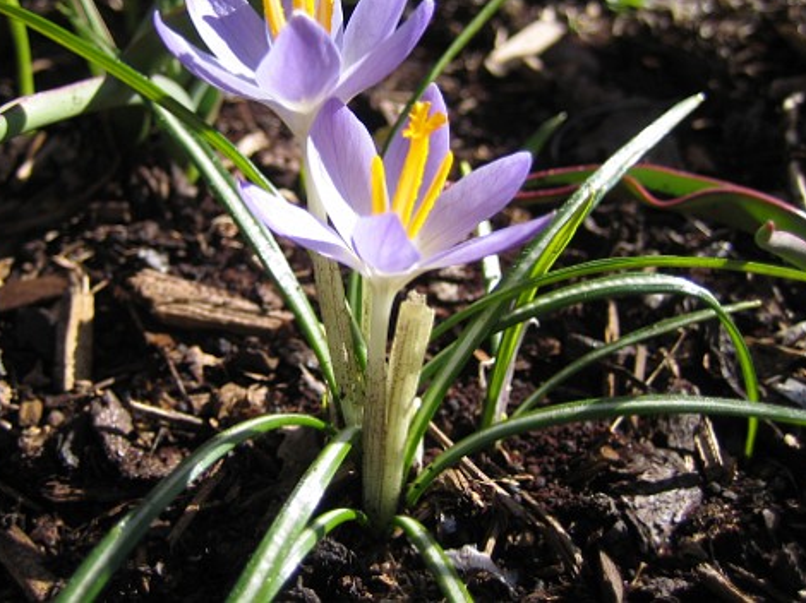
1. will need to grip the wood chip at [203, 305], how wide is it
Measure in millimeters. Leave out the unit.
9
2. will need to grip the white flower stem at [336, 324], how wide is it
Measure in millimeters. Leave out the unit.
4
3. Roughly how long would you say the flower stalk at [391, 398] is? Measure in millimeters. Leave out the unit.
40
